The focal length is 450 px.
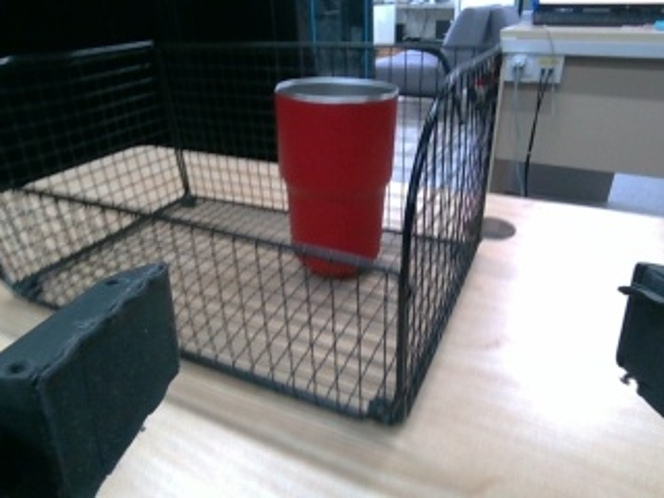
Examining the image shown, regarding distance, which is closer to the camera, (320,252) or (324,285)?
(320,252)

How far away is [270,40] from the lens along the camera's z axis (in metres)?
1.32

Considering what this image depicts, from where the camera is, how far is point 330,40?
5.586 ft

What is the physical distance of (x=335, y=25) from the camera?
1.73 metres

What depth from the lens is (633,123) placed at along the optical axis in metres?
1.33

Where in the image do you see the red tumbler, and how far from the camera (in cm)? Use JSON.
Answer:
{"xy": [335, 173], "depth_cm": 29.8}

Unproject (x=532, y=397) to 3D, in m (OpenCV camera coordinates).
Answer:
(0.112, 0.083, 0.245)

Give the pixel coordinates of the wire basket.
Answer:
[231,270]

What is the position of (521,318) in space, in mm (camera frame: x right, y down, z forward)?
(131, 48, 303)

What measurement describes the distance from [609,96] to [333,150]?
1398 millimetres

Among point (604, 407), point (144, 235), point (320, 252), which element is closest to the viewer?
point (320, 252)

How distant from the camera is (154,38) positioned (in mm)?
1385

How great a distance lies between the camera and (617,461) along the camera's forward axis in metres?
0.21

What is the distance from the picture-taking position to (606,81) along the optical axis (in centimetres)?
131.2

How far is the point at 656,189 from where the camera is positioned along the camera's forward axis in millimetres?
2074

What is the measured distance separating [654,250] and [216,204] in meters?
0.43

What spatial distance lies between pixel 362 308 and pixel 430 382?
8.3cm

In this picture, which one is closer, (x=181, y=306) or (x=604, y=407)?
(x=604, y=407)

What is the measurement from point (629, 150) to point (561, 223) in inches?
48.26
